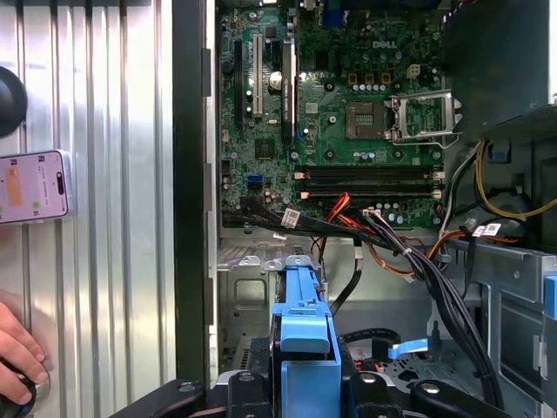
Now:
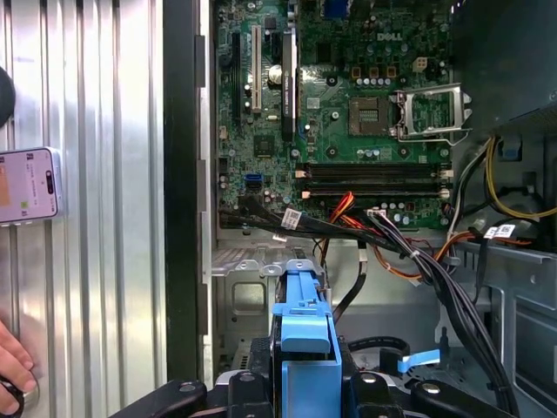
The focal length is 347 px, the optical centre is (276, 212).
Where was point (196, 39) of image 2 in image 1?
[202, 52]
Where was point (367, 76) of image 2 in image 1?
[363, 82]
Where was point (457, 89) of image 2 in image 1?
[448, 94]
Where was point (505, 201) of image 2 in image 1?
[494, 201]
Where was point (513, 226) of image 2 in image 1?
[498, 225]
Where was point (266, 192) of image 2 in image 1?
[267, 193]
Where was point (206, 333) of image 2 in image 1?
[212, 323]
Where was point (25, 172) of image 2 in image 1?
[37, 174]
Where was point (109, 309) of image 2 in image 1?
[116, 305]
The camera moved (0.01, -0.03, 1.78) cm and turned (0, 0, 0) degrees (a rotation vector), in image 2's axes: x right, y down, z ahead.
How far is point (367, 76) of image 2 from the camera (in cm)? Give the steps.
Match in image 1: (363, 82)
Lens distortion: small
Without the rotation = (363, 82) rotated by (0, 0, 0) degrees = (363, 82)
Parallax in y = 82 - 76 = 6 px, too small to triangulate
Estimated depth ≈ 35.9 cm
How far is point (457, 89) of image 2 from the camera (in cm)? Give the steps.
Match in image 1: (448, 94)
Lens distortion: small
Without the rotation = (448, 94) rotated by (0, 0, 0) degrees = (448, 94)
Parallax in x = 448 - 457 = -9 px, too small to triangulate
Estimated depth ≈ 33.7 cm
